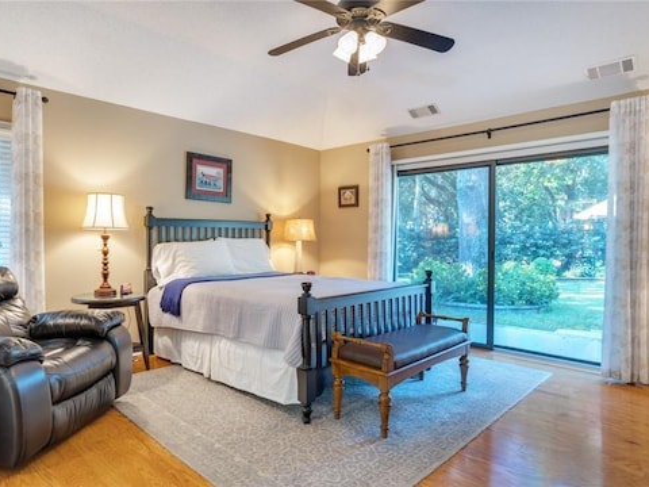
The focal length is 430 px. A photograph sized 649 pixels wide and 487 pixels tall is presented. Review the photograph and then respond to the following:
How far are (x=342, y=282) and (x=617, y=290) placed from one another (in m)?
2.32

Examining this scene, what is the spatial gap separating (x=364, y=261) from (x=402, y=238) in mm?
569

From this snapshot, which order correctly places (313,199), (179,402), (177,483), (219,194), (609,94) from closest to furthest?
(177,483), (179,402), (609,94), (219,194), (313,199)

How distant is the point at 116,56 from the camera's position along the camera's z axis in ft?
11.4

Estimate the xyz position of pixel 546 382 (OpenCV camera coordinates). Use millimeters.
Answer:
(1849, 1161, 3735)

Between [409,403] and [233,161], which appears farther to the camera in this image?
[233,161]

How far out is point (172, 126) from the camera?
14.4ft

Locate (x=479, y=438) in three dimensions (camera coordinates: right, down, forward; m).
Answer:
(0.91, 1.16, 2.62)

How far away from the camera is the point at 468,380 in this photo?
3651 millimetres

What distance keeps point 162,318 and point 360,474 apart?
2.39 metres

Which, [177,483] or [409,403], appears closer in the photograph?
[177,483]

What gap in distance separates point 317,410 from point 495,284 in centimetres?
277

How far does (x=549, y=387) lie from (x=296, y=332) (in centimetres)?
226

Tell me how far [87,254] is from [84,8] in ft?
6.70

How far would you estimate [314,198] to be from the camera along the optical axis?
6.11m

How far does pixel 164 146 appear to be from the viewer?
4.33 meters

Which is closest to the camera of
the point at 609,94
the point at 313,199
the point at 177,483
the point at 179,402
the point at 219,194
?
the point at 177,483

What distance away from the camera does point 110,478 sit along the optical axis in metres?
2.00

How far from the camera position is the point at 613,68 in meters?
3.72

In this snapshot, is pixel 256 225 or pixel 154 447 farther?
pixel 256 225

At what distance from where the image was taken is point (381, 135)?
5478mm

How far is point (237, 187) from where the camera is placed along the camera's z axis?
508 cm

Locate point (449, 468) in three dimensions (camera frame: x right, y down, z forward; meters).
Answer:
(0.64, 1.16, 2.26)
